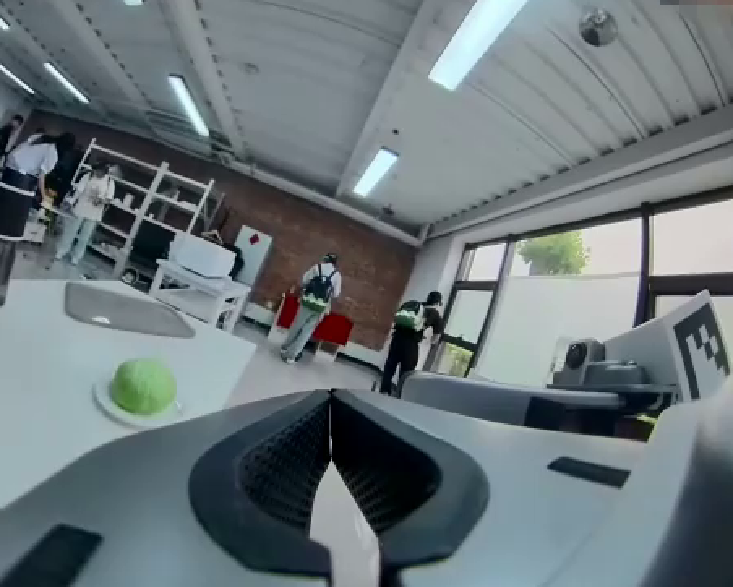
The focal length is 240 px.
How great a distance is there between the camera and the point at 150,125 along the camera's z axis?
2.668m

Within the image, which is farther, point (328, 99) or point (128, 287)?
point (328, 99)

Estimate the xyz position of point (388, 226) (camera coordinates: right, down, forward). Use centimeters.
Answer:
(39.9, -117.0, 420.7)

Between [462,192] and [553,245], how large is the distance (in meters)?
1.263

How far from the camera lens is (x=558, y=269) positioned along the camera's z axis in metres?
2.258

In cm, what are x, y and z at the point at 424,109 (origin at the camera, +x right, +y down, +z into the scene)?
(56.2, -160.9, 183.1)

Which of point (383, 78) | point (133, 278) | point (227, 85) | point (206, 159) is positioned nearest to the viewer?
point (383, 78)

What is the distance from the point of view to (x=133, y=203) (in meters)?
2.908

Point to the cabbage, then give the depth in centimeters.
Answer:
(143,383), 25.2 centimeters

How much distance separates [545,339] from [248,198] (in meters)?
4.614

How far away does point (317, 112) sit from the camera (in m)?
2.253

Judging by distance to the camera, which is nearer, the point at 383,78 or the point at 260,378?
the point at 383,78

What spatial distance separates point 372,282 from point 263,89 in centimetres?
342.6

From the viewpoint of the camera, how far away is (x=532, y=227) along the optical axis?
2576mm

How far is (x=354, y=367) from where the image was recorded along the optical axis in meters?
4.070

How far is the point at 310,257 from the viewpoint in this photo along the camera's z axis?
4145mm

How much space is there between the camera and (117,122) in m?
2.659

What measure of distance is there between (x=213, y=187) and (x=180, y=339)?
12.934ft
